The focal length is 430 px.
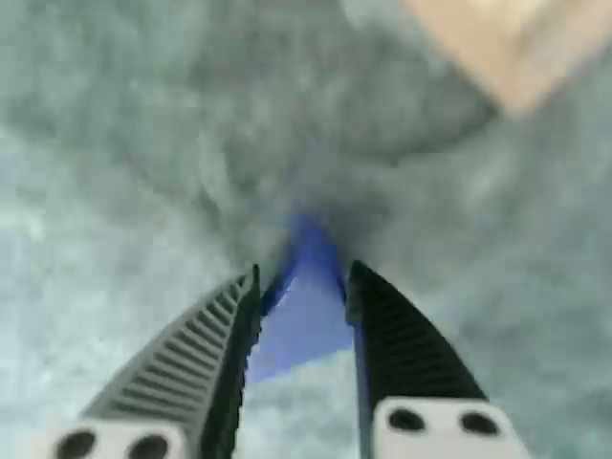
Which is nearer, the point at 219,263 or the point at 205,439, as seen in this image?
the point at 205,439

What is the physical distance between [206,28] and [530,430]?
174 mm

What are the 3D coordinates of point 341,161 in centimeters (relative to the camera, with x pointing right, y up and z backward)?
(0.9, 1.8, -11.2)

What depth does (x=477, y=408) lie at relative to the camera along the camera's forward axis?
76 mm

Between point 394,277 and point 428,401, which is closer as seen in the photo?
point 428,401

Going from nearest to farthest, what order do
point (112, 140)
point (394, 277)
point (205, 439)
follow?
point (205, 439) < point (112, 140) < point (394, 277)

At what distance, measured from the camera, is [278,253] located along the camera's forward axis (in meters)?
0.125

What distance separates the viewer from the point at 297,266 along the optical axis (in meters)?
0.118

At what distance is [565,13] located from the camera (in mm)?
91

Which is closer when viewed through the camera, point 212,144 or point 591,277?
point 212,144

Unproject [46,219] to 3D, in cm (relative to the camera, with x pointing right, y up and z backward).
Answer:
(-7.1, 0.3, -11.8)

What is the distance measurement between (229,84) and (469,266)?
0.084 m

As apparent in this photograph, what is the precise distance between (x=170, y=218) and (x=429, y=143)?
0.072 m

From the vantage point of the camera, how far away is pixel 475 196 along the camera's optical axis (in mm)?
117

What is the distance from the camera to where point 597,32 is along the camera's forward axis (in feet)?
0.303

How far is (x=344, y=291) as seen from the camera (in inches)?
4.89

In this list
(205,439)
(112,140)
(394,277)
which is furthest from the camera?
(394,277)

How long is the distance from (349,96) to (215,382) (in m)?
0.071

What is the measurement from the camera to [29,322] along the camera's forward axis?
0.135m

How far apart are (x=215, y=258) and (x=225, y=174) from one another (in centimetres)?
2.6

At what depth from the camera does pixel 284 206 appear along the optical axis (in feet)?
0.385

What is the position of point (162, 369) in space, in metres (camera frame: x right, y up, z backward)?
(-0.029, -0.028, -0.087)
